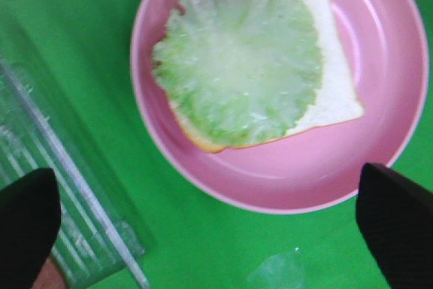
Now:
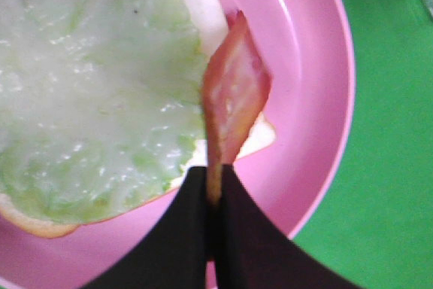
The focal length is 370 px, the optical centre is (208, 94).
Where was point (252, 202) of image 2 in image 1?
on the gripper
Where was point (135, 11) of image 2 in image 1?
[280, 16]
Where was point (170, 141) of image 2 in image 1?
[290, 102]
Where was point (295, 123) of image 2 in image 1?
[377, 108]
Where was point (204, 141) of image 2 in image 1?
[312, 106]
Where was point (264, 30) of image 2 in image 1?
[361, 38]
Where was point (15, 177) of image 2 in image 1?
[196, 109]
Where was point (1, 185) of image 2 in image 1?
[187, 112]
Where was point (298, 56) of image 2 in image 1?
[384, 59]
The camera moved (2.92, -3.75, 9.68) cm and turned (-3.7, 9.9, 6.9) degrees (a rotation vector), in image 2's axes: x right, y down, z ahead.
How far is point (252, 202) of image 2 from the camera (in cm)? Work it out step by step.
Same point in image 1: it moves with the camera, so can't triangulate
Estimated depth: about 9.3 cm
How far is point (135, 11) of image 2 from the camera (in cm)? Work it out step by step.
Same point in image 1: (280, 16)
Lens distortion: small
Without the rotation = (280, 16) rotated by (3.7, -9.9, -6.9) degrees = (205, -12)
Shift in x = 205 - 135 = 70 px
Pixels from centre = 205 - 208 = -3 px
Depth = (focal length * move right - pixels from centre * move ahead) / shift = (370 * 2.92 - (-3) * 9.68) / 70 = (1080.4 - (-29.04)) / 70 = 1109.44 / 70 = 15.8 cm
